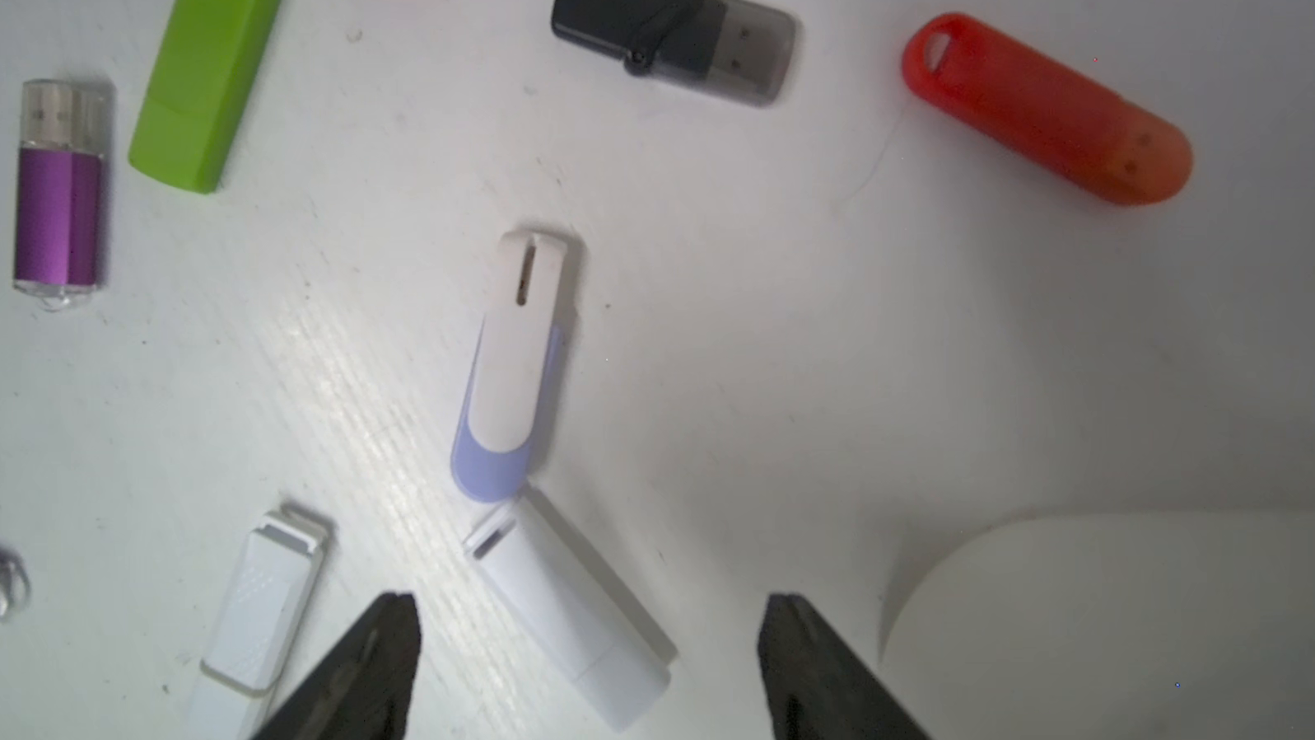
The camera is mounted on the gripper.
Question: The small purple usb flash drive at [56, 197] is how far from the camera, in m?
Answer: 0.134

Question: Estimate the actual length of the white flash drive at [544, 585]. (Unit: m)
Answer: 0.058

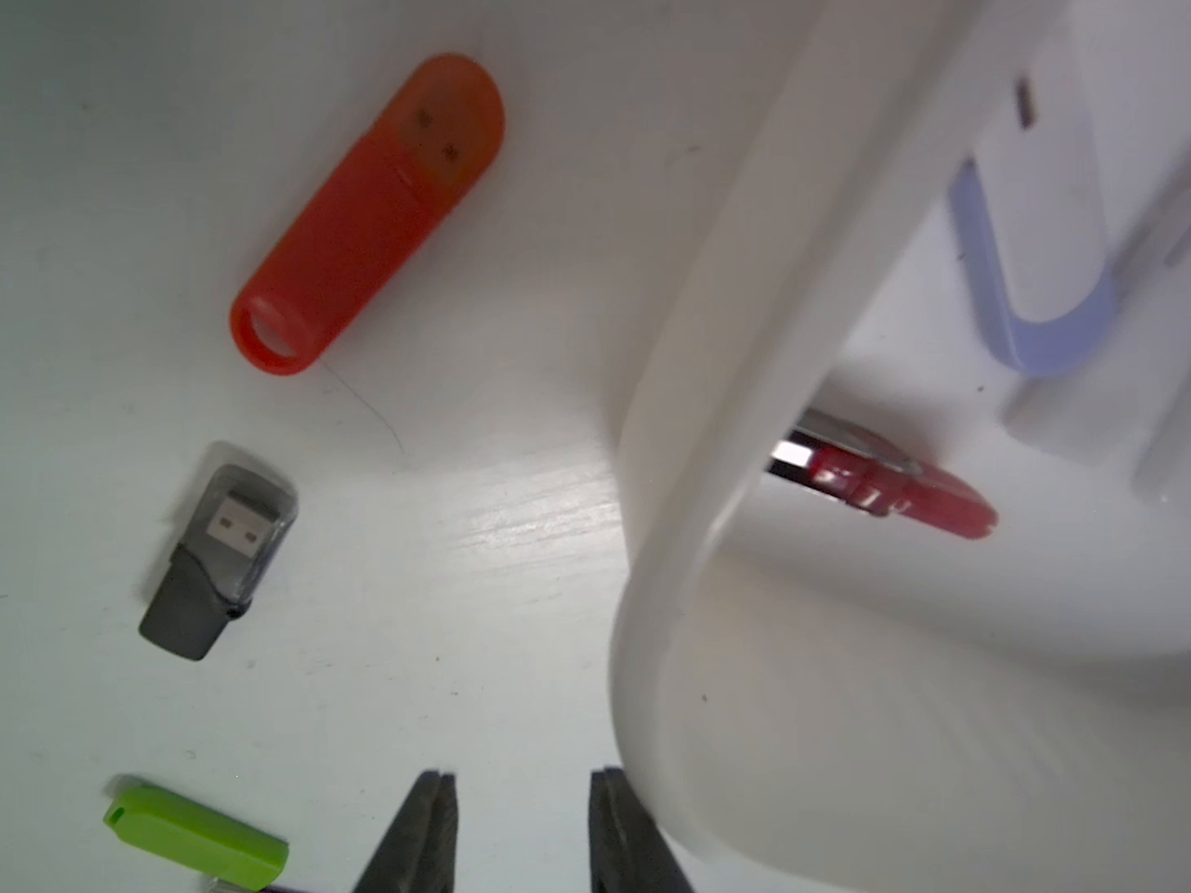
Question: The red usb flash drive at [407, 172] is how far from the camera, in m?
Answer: 0.091

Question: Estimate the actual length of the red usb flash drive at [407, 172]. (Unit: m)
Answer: 0.064

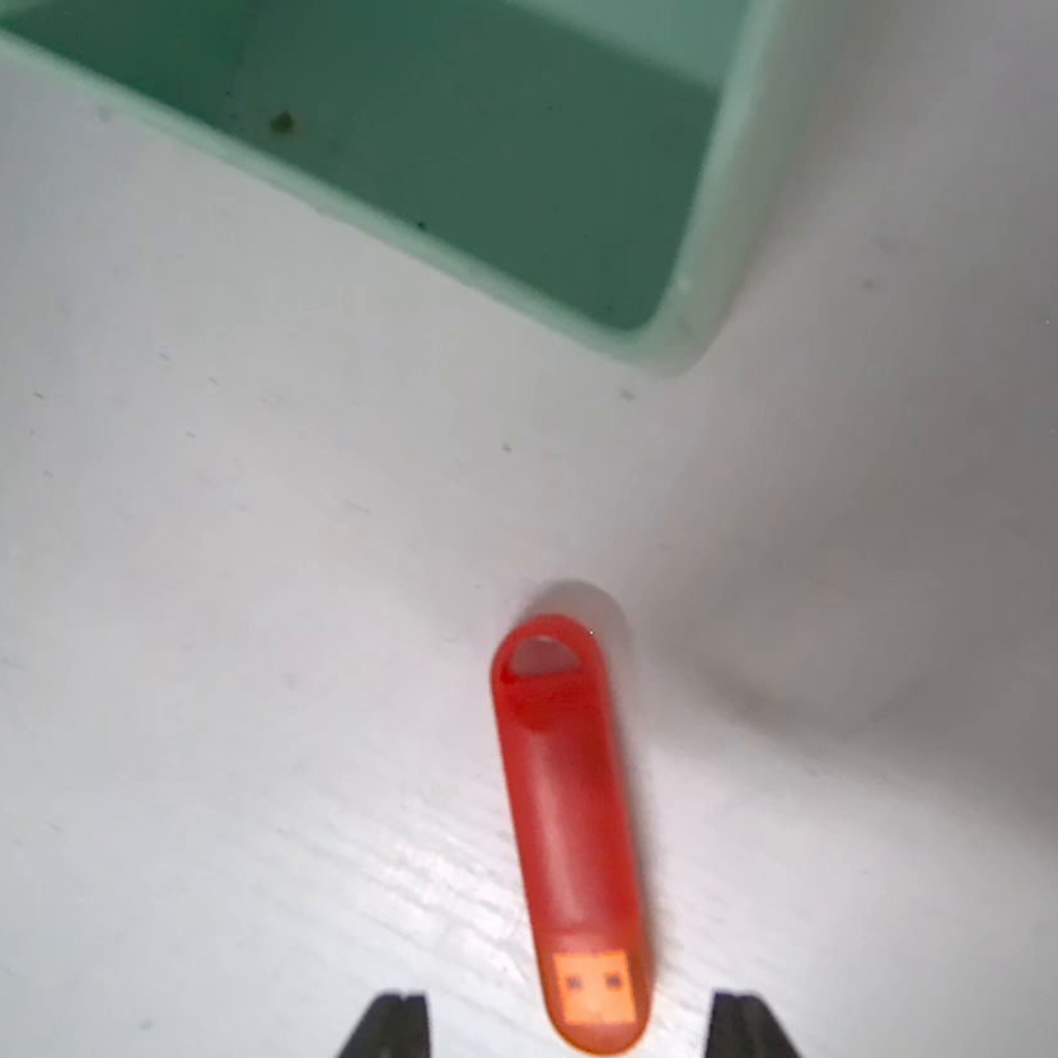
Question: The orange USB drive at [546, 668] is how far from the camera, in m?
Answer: 0.128

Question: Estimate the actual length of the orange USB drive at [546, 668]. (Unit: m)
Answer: 0.063

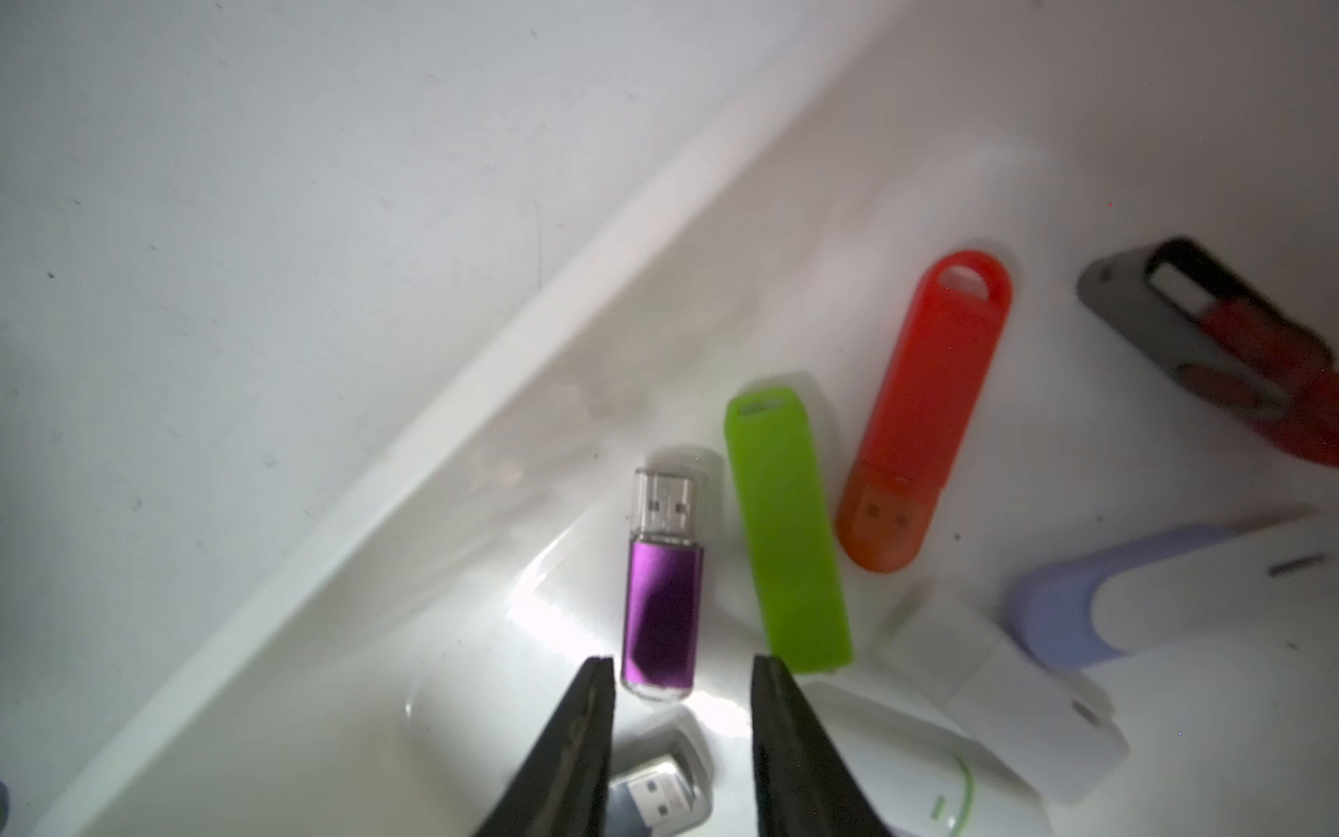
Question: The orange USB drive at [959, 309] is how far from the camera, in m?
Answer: 0.093

